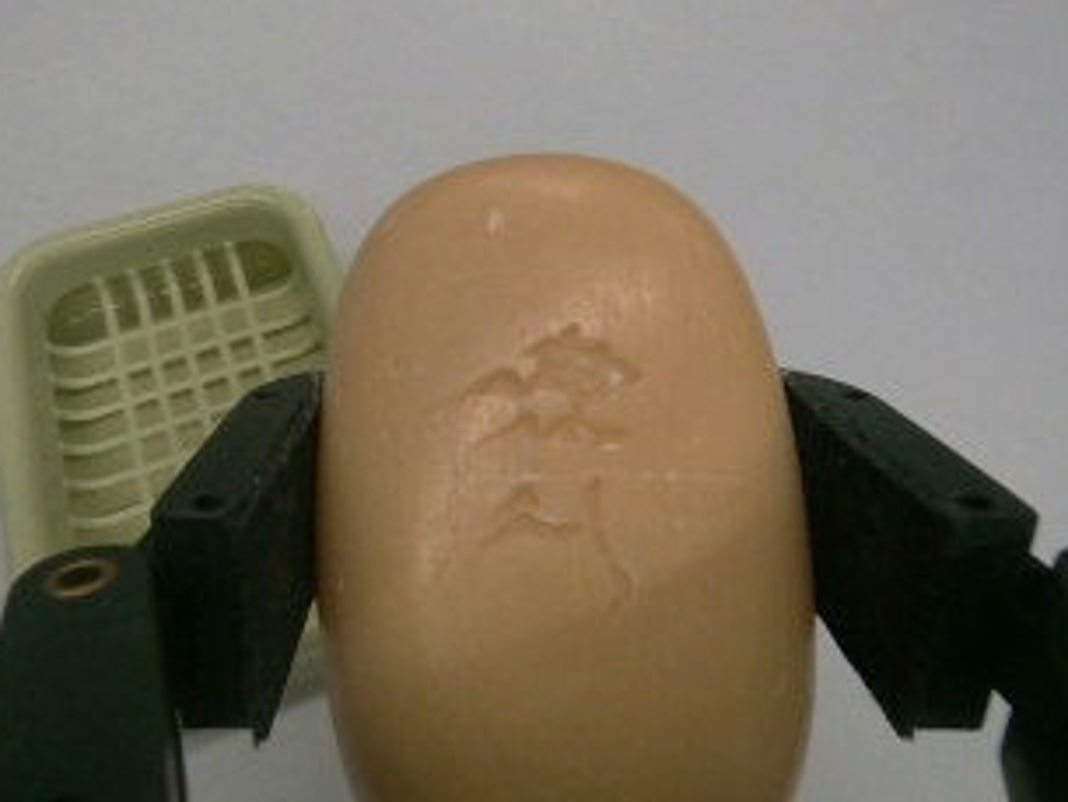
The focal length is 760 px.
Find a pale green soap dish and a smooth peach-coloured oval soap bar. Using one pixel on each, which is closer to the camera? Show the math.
Pale green soap dish: pixel (162, 306), depth ~ 20.7 cm
Smooth peach-coloured oval soap bar: pixel (569, 614), depth ~ 7.1 cm
Depths: 7.1 < 20.7
Answer: smooth peach-coloured oval soap bar
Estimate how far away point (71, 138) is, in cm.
25.3
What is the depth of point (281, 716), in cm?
17.0
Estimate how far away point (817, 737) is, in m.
0.172
